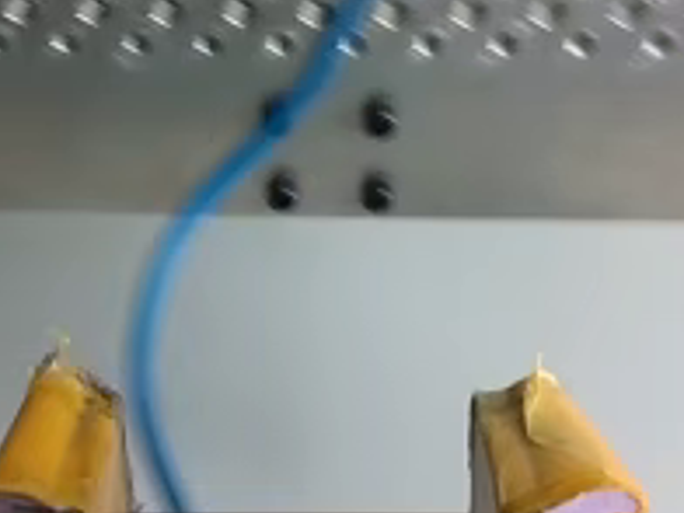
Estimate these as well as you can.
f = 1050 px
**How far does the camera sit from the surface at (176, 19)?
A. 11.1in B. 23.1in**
A

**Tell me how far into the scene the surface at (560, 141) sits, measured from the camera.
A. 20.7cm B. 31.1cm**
B

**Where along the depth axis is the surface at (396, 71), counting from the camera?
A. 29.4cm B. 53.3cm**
A

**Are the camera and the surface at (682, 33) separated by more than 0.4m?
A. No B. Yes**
A

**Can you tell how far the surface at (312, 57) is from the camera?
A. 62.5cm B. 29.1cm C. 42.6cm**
B

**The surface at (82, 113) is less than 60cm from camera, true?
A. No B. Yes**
B

